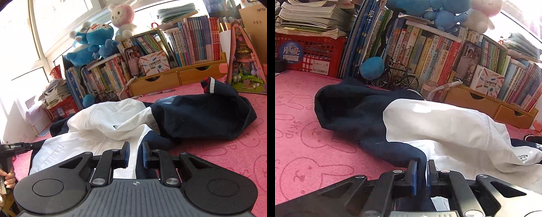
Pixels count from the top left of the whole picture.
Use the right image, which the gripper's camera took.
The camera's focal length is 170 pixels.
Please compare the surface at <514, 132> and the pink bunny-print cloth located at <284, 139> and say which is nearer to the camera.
The pink bunny-print cloth located at <284, 139>

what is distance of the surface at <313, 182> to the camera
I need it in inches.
Around 7.3 in

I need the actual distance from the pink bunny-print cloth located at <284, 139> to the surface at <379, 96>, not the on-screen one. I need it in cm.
Around 19.2 cm

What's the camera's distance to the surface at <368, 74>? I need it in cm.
Around 50.7 cm

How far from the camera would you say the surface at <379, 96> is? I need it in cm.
Around 32.9 cm

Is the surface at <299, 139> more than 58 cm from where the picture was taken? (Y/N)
N

